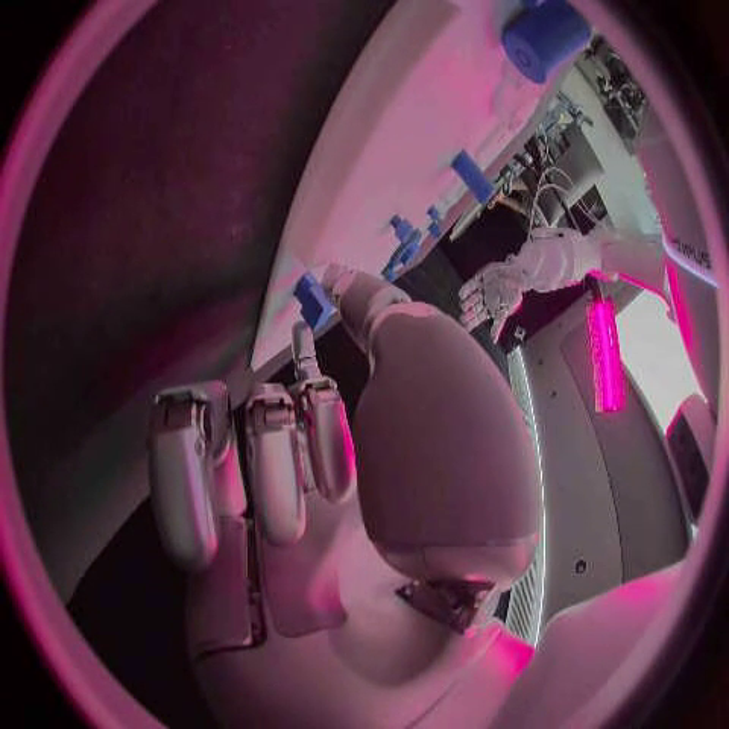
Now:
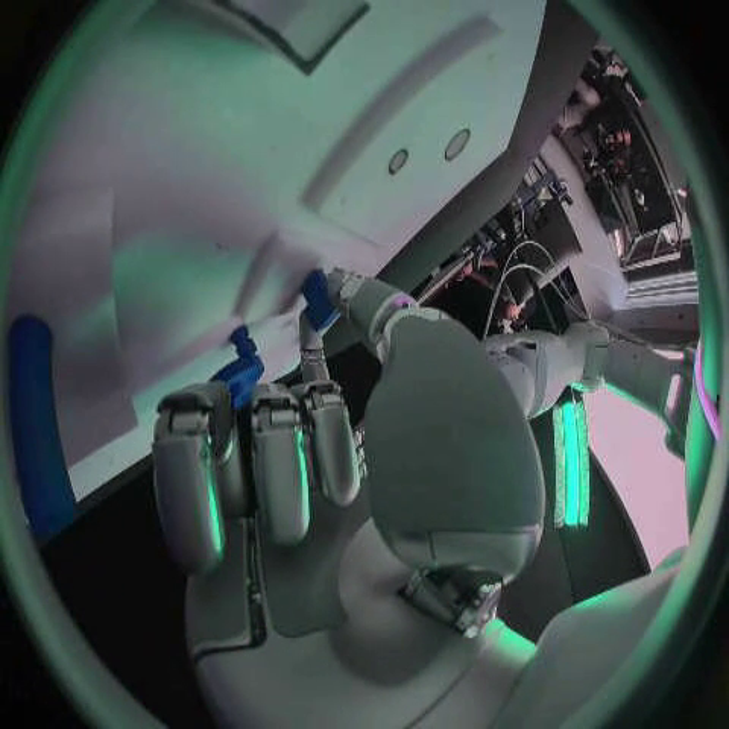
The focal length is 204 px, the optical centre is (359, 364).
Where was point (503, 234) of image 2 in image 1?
[530, 158]
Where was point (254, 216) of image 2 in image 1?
[469, 155]
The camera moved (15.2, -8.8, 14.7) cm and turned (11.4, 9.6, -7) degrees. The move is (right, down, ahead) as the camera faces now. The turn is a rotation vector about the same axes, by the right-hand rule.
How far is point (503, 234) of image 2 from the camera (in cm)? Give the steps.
Match in image 1: (530, 158)
Lens distortion: too large to triangulate
Estimated depth ≈ 60.0 cm
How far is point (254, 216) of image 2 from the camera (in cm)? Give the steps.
Match in image 1: (469, 155)
Lens distortion: too large to triangulate
Estimated depth ≈ 6.6 cm
